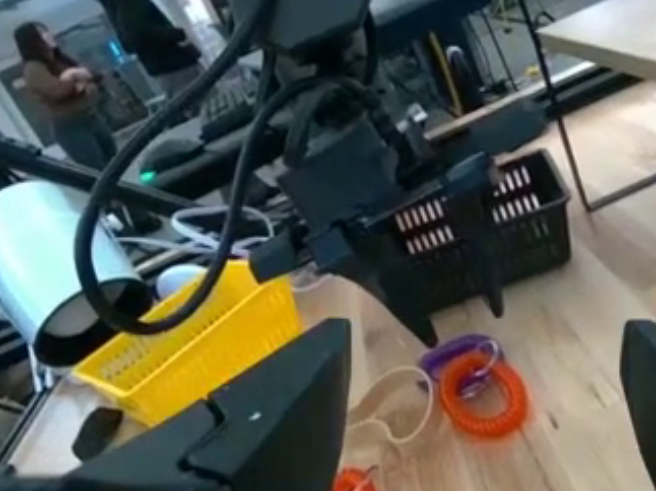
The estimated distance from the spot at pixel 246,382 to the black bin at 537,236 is 38.9 cm.
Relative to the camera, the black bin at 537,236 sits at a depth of 43.8 cm.
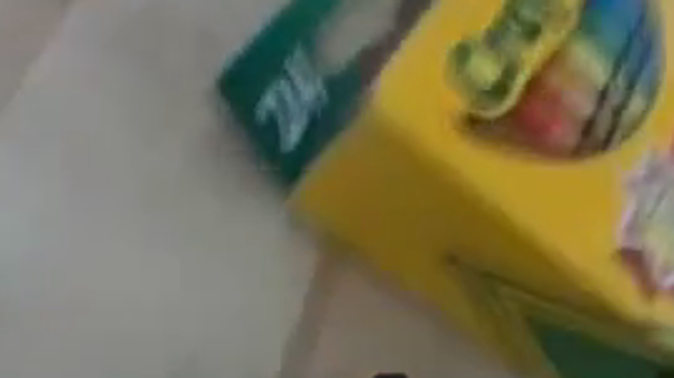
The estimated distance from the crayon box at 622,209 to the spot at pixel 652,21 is 3.8 cm.
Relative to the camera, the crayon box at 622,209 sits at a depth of 10.6 cm.
